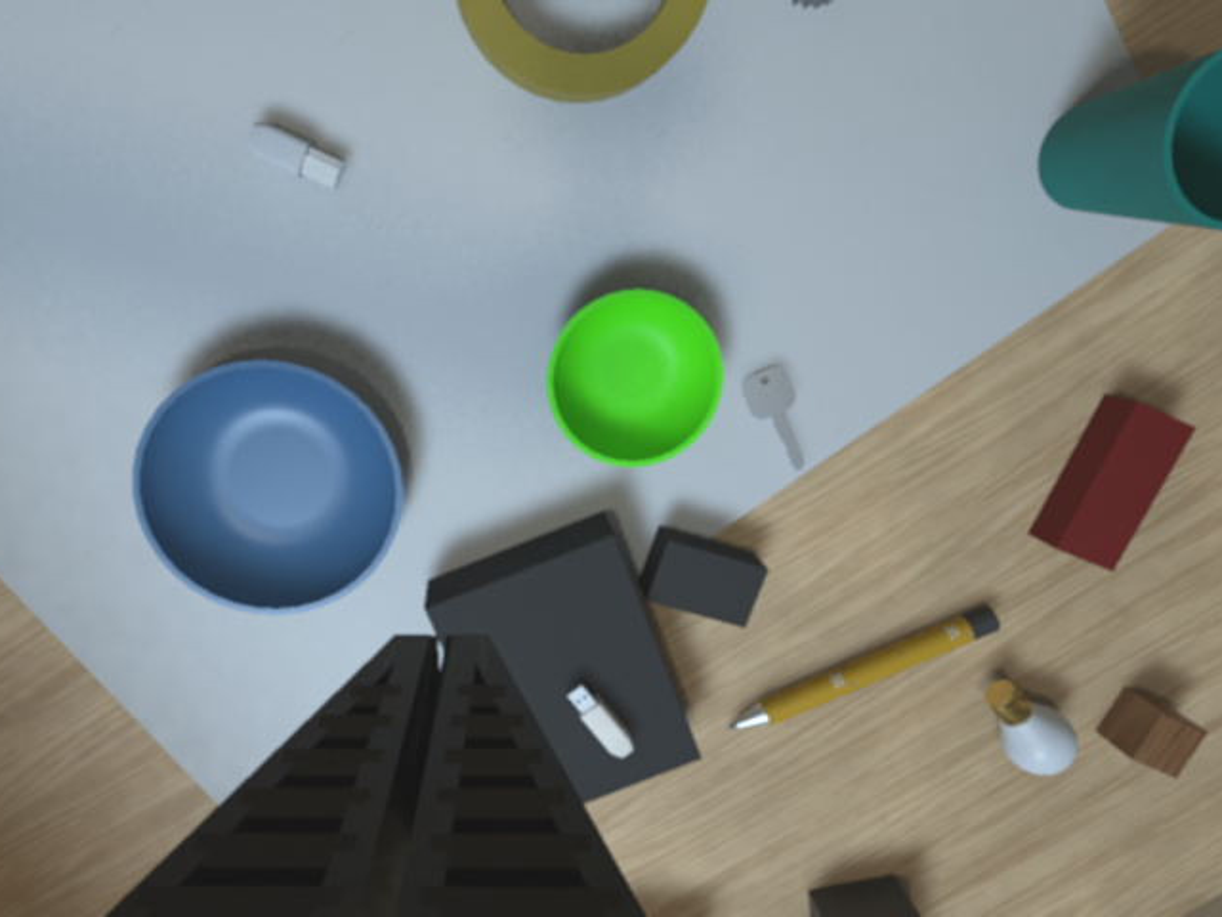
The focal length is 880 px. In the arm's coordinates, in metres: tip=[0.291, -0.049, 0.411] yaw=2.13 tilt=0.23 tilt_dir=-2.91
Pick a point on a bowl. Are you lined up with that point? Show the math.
Bowl: pixel (634, 379)
Where the gripper would land: (467, 338)
Gap right in the image ≈ 0.078 m
Gap up in the image ≈ -0.019 m
Image right, in the arm's axes = (cos(yaw), sin(yaw)) = (cos(2.13), sin(2.13)) = (-0.531, 0.848)
Image up, in the arm's axes = (-sin(yaw), cos(yaw)) = (-0.848, -0.531)
Move = gap right × image right + gap up × image up = 0.078 × (-0.531, 0.848) + (-0.019) × (-0.848, -0.531) = (-0.025, 0.076) m
New position = tip + move = (0.291, -0.049) + (-0.025, 0.076) = (0.266, 0.027) m
Distance to move = √((-0.025)² + 0.076²) = 0.080 m
Lined up (within 0.02 m)? 0.080 ≥ 0.02, so no
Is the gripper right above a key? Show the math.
Key: pixel (774, 405)
Where the gripper would land: (467, 338)
Gap right in the image ≈ 0.146 m
Gap up in the image ≈ -0.032 m
Image right, in the arm's axes = (cos(yaw), sin(yaw)) = (cos(2.13), sin(2.13)) = (-0.531, 0.848)
Image up, in the arm's axes = (-sin(yaw), cos(yaw)) = (-0.848, -0.531)
Move = gap right × image right + gap up × image up = 0.146 × (-0.531, 0.848) + (-0.032) × (-0.848, -0.531) = (-0.050, 0.141) m
New position = tip + move = (0.291, -0.049) + (-0.050, 0.141) = (0.241, 0.092) m
Distance to move = √((-0.050)² + 0.141²) = 0.150 m
Lined up (within 0.02 m)? 0.150 ≥ 0.02, so no
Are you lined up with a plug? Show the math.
Plug: pixel (293, 153)
Where the gripper would land: (467, 338)
Gap right in the image ≈ -0.071 m
Gap up in the image ≈ 0.080 m
Image right, in the arm's axes = (cos(yaw), sin(yaw)) = (cos(2.13), sin(2.13)) = (-0.531, 0.848)
Image up, in the arm's axes = (-sin(yaw), cos(yaw)) = (-0.848, -0.531)
Move = gap right × image right + gap up × image up = -0.071 × (-0.531, 0.848) + 0.080 × (-0.848, -0.531) = (-0.030, -0.103) m
New position = tip + move = (0.291, -0.049) + (-0.030, -0.103) = (0.261, -0.152) m
Distance to move = √((-0.030)² + (-0.103)²) = 0.107 m
Lined up (within 0.02 m)? 0.107 ≥ 0.02, so no
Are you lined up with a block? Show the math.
Block: pixel (701, 577)
Where the gripper would land: (467, 338)
Gap right in the image ≈ 0.110 m
Gap up in the image ≈ -0.111 m
Image right, in the arm's axes = (cos(yaw), sin(yaw)) = (cos(2.13), sin(2.13)) = (-0.531, 0.848)
Image up, in the arm's axes = (-sin(yaw), cos(yaw)) = (-0.848, -0.531)
Move = gap right × image right + gap up × image up = 0.110 × (-0.531, 0.848) + (-0.111) × (-0.848, -0.531) = (0.036, 0.152) m
New position = tip + move = (0.291, -0.049) + (0.036, 0.152) = (0.327, 0.103) m
Distance to move = √(0.036² + 0.152²) = 0.156 m
Lined up (within 0.02 m)? 0.156 ≥ 0.02, so no
